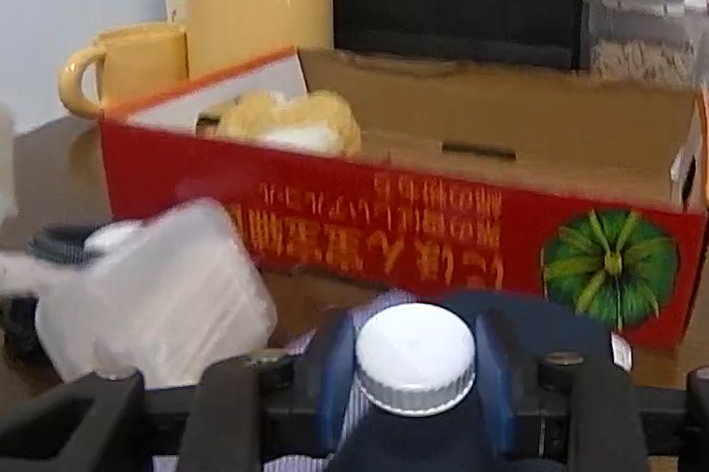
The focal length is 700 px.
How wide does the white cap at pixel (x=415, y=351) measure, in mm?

Close to 21mm.

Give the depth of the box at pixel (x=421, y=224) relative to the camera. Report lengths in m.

Close to 0.308m.

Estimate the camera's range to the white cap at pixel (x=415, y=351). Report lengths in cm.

Maybe 12.3cm.

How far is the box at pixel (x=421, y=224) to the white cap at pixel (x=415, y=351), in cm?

Around 18.6cm, point to point.

